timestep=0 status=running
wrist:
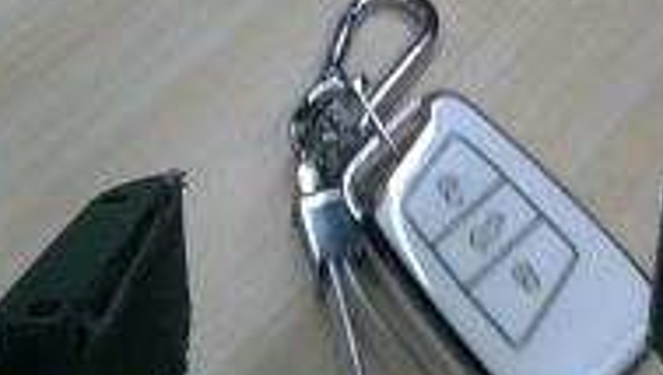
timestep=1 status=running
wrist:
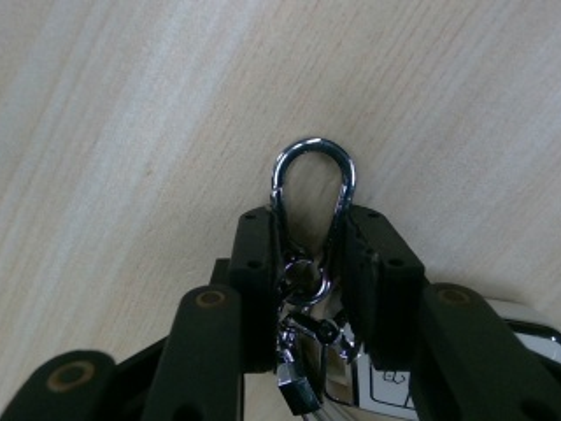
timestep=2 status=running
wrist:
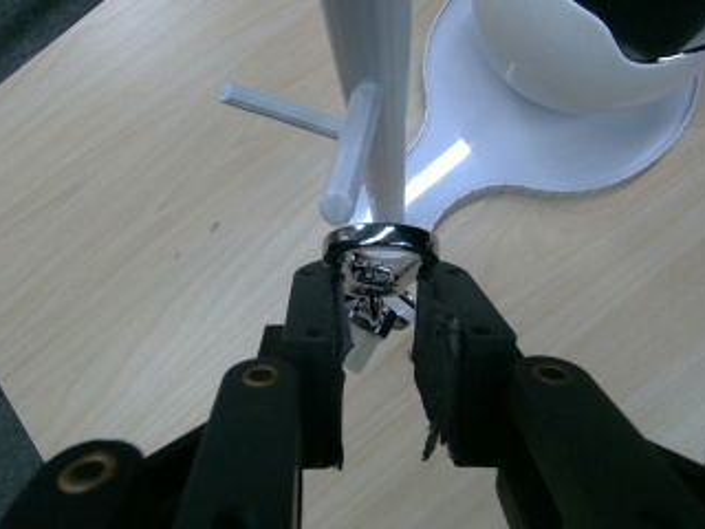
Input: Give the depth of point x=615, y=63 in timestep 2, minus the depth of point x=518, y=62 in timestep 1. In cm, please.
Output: 13.1 cm.
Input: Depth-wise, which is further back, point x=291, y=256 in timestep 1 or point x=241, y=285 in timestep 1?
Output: Point x=291, y=256 in timestep 1.
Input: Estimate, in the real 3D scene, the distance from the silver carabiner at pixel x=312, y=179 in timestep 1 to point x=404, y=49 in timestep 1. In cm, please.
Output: Roughly 3.9 cm.
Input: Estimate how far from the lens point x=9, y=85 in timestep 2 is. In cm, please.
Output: Roughly 36.8 cm.
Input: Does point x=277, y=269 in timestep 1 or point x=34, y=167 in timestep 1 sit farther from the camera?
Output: Point x=34, y=167 in timestep 1.
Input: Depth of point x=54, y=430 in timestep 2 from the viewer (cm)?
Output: Roughly 32.3 cm.
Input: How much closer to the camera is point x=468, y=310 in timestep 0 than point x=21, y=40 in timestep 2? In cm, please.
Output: 101.3 cm.
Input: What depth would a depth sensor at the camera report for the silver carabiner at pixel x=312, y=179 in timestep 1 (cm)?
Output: Roughly 10.2 cm.
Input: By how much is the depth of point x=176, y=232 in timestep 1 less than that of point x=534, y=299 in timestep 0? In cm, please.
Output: 2.8 cm.
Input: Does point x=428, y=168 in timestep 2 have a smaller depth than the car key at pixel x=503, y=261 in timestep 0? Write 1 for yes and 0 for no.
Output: 0
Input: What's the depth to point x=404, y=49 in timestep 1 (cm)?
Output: Roughly 9.5 cm.
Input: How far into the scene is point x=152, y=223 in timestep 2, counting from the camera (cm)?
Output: Roughly 33.7 cm.
